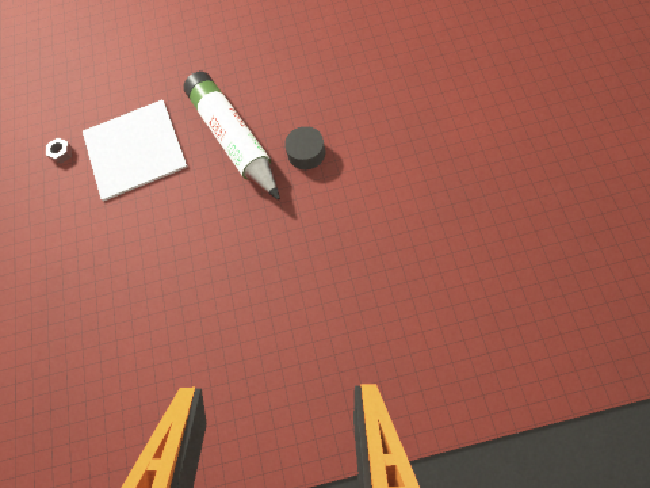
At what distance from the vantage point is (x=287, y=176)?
325 mm

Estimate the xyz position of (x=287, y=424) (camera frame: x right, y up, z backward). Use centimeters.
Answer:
(-1.8, -8.8, -27.0)

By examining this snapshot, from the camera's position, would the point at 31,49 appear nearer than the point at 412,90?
No

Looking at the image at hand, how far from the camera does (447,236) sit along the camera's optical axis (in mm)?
300

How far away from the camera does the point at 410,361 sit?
276 mm

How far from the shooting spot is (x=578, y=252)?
28.9 cm

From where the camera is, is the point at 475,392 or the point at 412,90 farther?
the point at 412,90

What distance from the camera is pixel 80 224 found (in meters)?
0.33

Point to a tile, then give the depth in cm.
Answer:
[133,149], 34.1 cm

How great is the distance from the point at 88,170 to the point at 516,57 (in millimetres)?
273

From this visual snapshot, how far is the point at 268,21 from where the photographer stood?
0.37 m

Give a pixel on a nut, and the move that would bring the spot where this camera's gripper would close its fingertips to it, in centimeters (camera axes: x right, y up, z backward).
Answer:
(56,147), offset (-15.5, 10.3, -19.9)

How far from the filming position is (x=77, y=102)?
363mm

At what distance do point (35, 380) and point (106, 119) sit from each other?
0.16 m

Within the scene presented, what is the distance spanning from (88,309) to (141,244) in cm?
4.5

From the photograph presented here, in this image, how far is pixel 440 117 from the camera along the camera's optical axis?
331 millimetres

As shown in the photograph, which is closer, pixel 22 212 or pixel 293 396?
pixel 293 396

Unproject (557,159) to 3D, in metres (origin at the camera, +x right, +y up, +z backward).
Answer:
(0.131, 0.048, -0.312)

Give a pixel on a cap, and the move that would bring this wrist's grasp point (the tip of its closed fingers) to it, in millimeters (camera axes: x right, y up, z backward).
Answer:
(305, 148), offset (1, 97, -170)

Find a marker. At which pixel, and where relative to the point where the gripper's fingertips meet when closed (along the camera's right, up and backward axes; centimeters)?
(230, 132), offset (-4.2, 10.7, -17.1)

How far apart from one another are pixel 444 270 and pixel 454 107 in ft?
0.34
